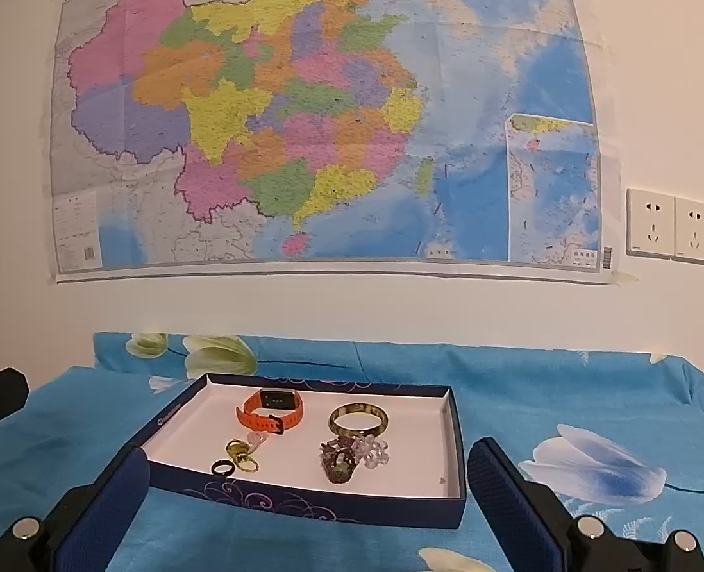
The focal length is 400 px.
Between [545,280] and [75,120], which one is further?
[75,120]

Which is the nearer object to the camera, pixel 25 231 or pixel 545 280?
pixel 545 280

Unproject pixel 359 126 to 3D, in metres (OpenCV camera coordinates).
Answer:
(0.013, -0.203, 0.471)

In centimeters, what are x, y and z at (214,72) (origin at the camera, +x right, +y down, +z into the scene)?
(-18.6, -31.7, 48.6)

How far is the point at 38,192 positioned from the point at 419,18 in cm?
74.0

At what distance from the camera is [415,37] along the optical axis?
435 millimetres

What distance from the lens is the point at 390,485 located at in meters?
0.301

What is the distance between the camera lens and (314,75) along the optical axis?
18.34 inches

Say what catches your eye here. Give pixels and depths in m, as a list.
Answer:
- map (322,92): 0.468 m

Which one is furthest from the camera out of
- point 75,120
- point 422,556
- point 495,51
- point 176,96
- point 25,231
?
point 25,231

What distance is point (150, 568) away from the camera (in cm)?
19.3

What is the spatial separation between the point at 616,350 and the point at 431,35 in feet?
1.593

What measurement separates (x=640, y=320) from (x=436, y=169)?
0.355 meters

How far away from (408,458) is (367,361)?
17.9 centimetres

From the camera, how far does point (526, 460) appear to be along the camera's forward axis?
320 mm

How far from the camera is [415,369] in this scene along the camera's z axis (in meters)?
0.493

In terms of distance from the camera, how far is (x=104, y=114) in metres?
0.529

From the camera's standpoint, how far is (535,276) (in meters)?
0.471
